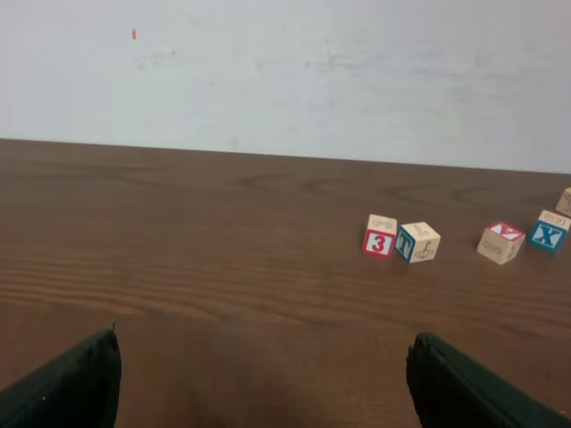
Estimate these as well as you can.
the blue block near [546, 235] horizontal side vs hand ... Right
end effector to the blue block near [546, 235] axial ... 30 centimeters
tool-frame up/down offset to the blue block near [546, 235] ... 13 centimeters down
